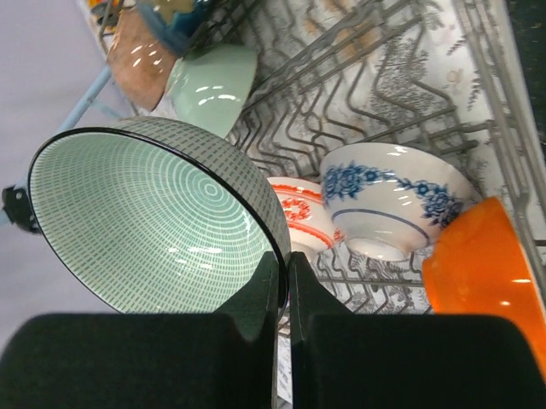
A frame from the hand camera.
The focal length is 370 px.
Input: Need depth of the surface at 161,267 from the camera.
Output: 7.6 inches
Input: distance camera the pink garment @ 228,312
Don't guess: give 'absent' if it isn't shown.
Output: absent
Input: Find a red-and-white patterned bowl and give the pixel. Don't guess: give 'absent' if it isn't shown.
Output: 303,214
